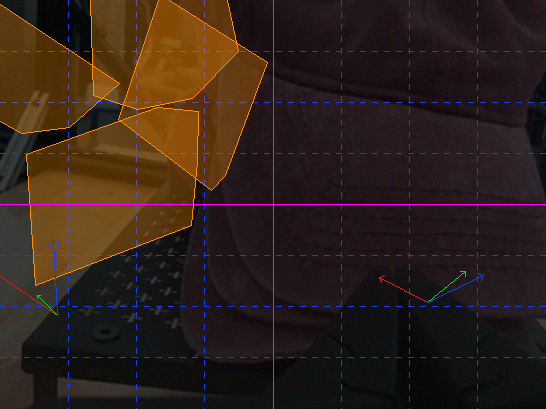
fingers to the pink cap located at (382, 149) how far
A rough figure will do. 0.09 m.
